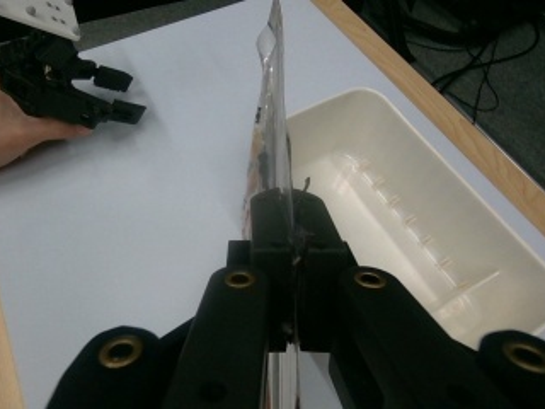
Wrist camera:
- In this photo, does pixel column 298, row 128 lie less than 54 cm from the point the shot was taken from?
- yes
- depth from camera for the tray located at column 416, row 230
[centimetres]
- The camera is 37.5 cm from the tray located at column 416, row 230.
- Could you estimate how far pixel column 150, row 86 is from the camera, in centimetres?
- Around 45.3 cm.
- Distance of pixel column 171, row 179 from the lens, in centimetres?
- Around 39.1 cm.
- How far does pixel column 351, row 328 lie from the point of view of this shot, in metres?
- About 0.068 m from the camera.
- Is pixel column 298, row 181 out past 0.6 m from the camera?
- no
